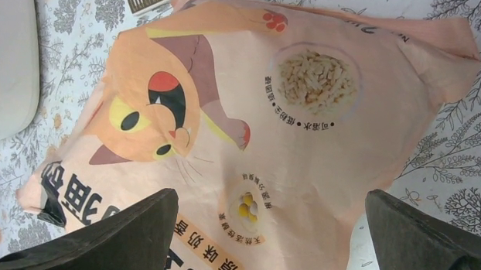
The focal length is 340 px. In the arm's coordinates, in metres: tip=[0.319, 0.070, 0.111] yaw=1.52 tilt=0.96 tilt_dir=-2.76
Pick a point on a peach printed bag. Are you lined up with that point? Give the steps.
Peach printed bag: at (264, 104)
Spot straight below the gripper: (292, 190)
Error right in the picture ≈ -0.014 m
Error up in the picture ≈ 0.042 m
Picture right, in the arm's axes = (cos(yaw), sin(yaw)) = (cos(1.52), sin(1.52)) = (0.051, 0.999)
Picture up, in the arm's axes = (-sin(yaw), cos(yaw)) = (-0.999, 0.051)
Move = error right × picture right + error up × picture up = -0.014 × (0.051, 0.999) + 0.042 × (-0.999, 0.051) = (-0.043, -0.012) m
Target = tip + move = (0.319, 0.070) + (-0.043, -0.012) = (0.276, 0.058) m
Length of the move = √((-0.043)² + (-0.012)²) = 0.045 m
Lined up (within 0.02 m)? 0.045 ≥ 0.02, so no
